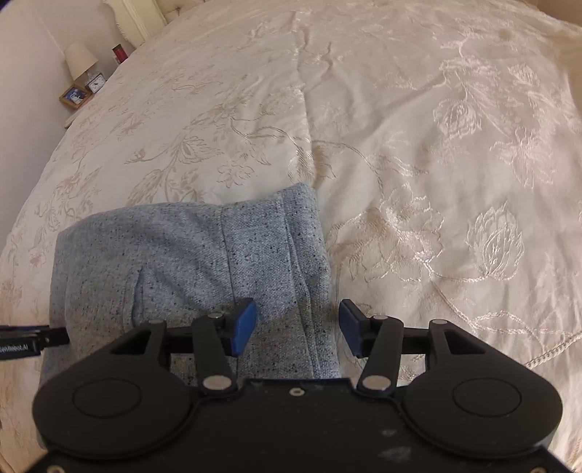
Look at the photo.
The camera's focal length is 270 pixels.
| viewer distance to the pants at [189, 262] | 15 cm |
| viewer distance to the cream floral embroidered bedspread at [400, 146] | 21 cm |
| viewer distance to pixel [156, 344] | 7 cm |
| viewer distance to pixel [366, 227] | 18 cm |
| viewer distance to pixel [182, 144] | 28 cm |
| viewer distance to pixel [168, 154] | 28 cm |
